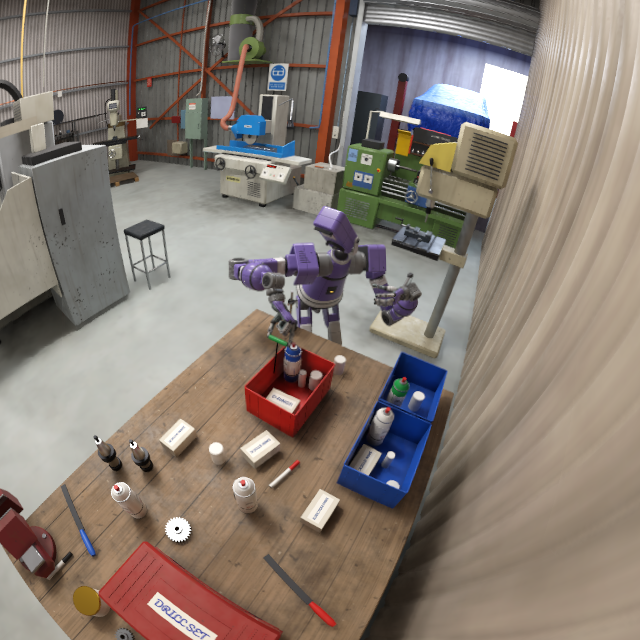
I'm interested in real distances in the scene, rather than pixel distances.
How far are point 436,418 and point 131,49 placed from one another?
11.34 meters

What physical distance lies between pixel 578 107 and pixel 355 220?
4231 mm

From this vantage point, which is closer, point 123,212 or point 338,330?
point 338,330

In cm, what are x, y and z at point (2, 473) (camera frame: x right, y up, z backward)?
(-228.7, -110.6, -137.8)

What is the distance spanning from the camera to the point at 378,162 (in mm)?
4559

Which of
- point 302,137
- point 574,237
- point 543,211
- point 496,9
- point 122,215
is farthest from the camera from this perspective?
point 302,137

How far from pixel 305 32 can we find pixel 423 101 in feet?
9.32

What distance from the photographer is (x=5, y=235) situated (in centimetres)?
165.3

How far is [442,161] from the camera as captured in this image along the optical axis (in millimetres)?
2063

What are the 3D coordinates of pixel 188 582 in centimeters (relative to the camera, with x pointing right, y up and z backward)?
(-29.9, -59.7, -53.6)

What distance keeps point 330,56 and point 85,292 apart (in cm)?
567.5

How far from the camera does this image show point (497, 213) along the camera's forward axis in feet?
13.99

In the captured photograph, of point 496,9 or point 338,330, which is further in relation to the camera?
point 496,9

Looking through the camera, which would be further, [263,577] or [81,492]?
[81,492]

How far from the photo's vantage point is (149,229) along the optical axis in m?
2.97

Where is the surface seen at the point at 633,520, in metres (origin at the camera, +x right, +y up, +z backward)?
(0.502, -0.321, -0.279)

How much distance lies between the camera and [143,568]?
534 mm

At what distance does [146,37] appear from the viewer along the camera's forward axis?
6.06 metres

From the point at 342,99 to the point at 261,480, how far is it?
21.427ft

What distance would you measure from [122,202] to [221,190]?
208.0cm

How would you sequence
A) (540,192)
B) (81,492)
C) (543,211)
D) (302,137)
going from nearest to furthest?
(81,492)
(543,211)
(540,192)
(302,137)

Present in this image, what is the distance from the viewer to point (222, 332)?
9.467ft

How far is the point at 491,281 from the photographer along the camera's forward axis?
2.97 metres
